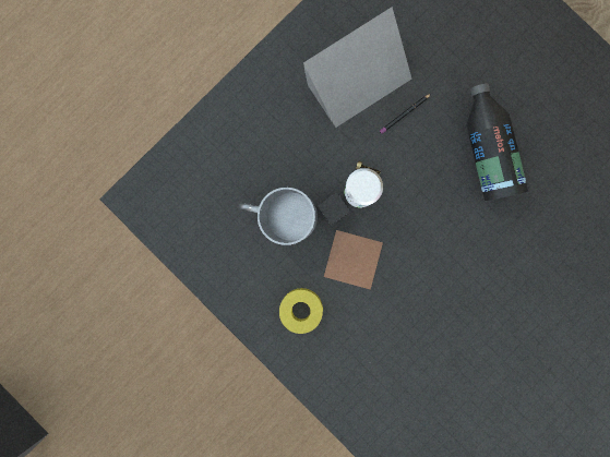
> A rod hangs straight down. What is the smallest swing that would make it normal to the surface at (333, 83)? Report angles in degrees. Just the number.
52
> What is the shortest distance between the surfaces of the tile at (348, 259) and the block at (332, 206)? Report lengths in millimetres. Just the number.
12
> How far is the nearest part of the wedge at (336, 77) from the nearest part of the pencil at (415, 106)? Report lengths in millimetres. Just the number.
38
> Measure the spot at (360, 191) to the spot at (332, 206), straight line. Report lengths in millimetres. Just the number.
105
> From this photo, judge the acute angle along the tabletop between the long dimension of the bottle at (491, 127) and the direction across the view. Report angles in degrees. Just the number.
77
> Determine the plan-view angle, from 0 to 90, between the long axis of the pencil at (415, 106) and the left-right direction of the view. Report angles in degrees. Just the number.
38
